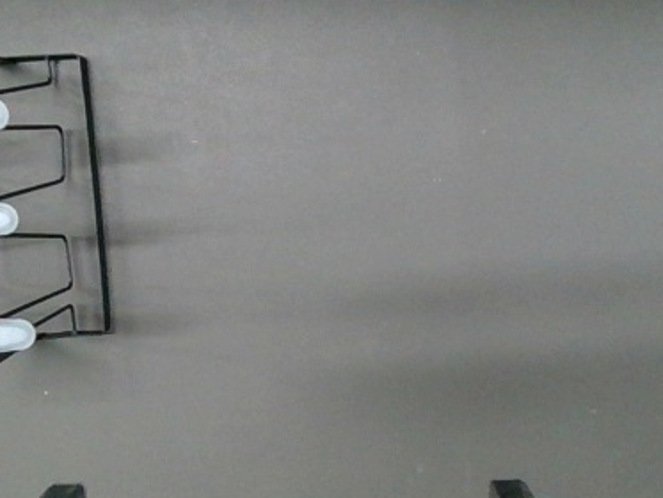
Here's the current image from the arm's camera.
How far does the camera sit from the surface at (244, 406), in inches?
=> Roughly 23.0 in.
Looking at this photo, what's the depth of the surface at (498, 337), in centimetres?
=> Roughly 57.7 cm.
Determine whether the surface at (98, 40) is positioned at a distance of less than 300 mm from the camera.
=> Nope.
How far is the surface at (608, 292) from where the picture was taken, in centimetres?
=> Roughly 57.2 cm.
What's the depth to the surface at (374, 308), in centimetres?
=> Roughly 57.3 cm.
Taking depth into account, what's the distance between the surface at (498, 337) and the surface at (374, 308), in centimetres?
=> Roughly 10.8 cm.
